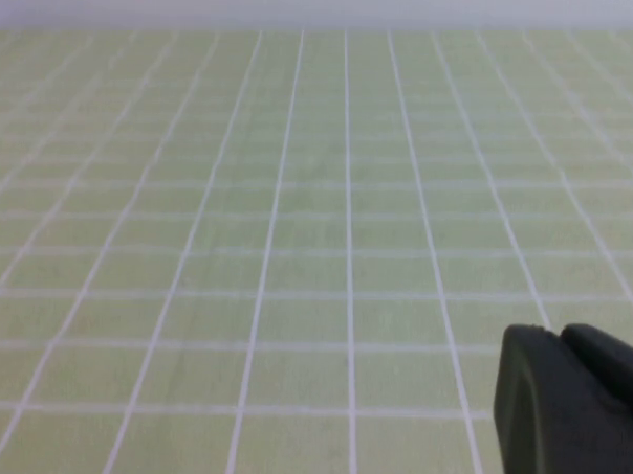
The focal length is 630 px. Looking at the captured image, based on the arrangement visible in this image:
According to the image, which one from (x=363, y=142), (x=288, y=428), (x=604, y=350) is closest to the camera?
(x=604, y=350)

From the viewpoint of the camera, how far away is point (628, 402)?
85mm

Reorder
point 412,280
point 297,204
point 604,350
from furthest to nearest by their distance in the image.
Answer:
1. point 297,204
2. point 412,280
3. point 604,350

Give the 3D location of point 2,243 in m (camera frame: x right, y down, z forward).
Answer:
(-0.186, 0.004, 0.377)

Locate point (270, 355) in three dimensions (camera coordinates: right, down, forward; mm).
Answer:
(-21, 56, 297)

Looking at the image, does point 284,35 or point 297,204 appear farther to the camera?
point 284,35

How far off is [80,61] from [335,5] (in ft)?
0.90

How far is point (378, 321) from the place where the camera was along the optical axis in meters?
0.32

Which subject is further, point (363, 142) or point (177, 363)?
point (363, 142)

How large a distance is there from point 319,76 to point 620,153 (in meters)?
0.27

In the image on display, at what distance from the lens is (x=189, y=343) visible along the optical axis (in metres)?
0.30

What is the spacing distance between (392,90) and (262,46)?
176 mm

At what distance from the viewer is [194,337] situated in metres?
0.31

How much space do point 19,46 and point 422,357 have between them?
59.3 cm

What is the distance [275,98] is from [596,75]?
294 mm

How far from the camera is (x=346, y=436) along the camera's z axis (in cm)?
25.9

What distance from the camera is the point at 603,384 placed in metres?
0.09

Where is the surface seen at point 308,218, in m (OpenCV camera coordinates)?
(-0.005, -0.012, 0.396)

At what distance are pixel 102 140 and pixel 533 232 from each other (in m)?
0.32

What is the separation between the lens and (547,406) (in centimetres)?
8.3

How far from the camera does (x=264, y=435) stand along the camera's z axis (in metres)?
0.26

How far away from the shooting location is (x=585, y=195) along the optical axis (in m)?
0.41

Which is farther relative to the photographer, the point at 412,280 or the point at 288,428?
the point at 412,280
